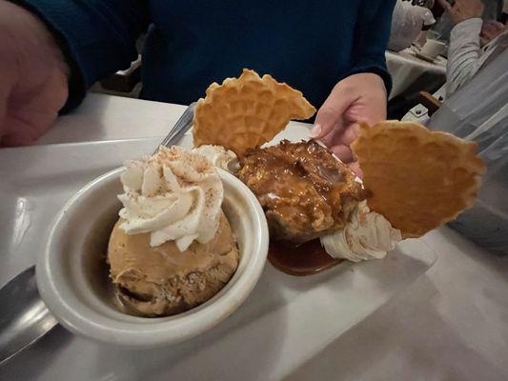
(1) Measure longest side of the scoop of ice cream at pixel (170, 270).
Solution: 0.065 m
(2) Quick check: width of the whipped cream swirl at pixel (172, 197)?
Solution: 0.051 m
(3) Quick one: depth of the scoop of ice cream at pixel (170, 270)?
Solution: 0.192 m
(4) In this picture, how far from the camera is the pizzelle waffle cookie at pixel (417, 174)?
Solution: 0.227 m
